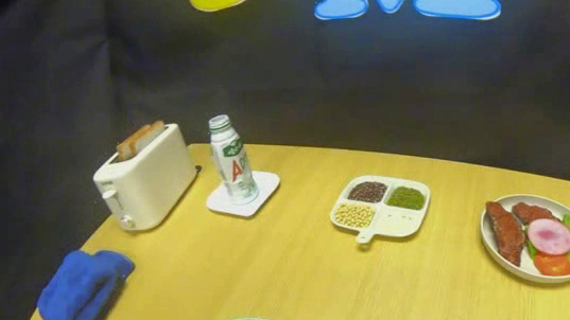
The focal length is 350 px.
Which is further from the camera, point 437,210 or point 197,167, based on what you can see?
point 197,167

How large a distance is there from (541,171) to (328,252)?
0.491m

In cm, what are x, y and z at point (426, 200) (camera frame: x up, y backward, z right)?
(-7.8, -57.1, 24.6)

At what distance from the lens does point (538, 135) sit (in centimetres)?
56.0

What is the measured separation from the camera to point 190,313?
1.539ft

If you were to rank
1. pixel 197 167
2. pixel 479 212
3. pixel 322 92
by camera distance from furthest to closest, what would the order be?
1. pixel 197 167
2. pixel 322 92
3. pixel 479 212

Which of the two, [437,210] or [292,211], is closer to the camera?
[437,210]

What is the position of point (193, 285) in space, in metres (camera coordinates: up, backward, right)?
(-0.214, -0.521, -0.158)

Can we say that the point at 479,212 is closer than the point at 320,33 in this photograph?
Yes

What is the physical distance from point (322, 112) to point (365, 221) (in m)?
0.359

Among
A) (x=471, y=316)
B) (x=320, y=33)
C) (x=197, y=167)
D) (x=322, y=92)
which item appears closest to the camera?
(x=471, y=316)

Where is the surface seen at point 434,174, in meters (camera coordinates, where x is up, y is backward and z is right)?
(-0.026, -0.676, 0.306)

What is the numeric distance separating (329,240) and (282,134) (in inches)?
16.74

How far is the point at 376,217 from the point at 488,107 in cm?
33.9

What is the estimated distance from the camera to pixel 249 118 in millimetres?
927

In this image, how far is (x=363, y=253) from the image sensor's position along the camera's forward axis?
503 millimetres

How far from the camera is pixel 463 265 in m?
0.430

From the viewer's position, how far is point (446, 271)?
1.402 feet

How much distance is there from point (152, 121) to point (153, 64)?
0.788 ft

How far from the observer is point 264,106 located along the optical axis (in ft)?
2.897

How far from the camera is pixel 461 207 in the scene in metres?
0.560

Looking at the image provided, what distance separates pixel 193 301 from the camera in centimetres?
49.0

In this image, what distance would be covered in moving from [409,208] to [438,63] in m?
0.331
